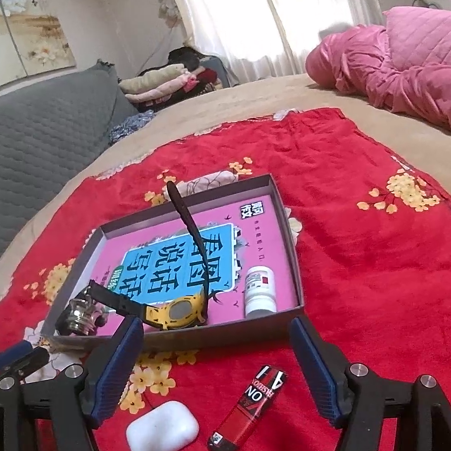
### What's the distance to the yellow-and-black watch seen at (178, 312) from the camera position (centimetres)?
Depth: 22.9 cm.

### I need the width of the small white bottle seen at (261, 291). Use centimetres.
2.6 cm wide.

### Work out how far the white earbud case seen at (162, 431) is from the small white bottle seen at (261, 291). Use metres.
Looks like 0.137 m.

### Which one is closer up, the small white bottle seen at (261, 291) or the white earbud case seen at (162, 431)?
Pretty sure it's the white earbud case.

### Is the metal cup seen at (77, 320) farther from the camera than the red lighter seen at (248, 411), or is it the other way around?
Looks like the metal cup.

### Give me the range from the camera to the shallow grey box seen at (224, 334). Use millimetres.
197 mm or so.

